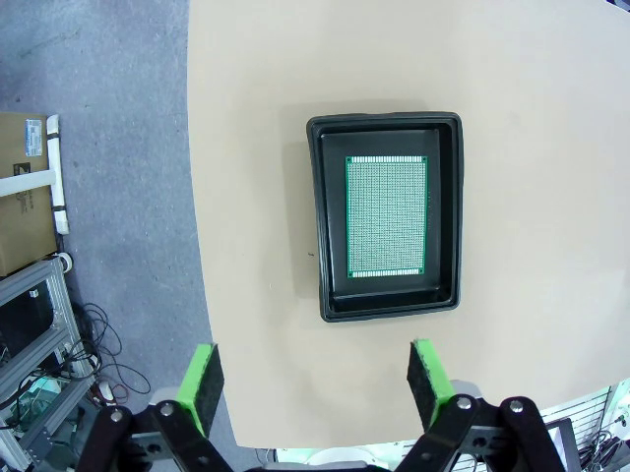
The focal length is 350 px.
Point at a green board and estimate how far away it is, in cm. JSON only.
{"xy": [386, 199], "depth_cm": 33.3}
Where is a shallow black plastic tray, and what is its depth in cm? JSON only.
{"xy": [427, 133], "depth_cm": 31.5}
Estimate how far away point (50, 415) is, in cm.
96.2
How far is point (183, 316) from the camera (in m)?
1.333
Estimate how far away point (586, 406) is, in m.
0.600
